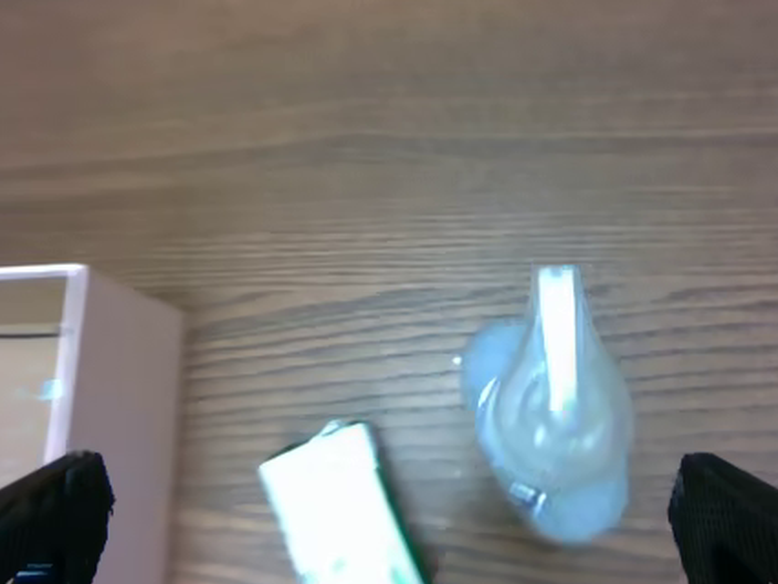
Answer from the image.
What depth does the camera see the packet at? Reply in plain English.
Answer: The camera depth at the packet is 11.0 in.
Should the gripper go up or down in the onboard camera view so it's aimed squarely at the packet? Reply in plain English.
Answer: Per the wrist feed, pointing the jaws at the packet needs a move down.
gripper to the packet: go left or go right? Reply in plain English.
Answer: Relative to the end effector, the packet falls on the left.
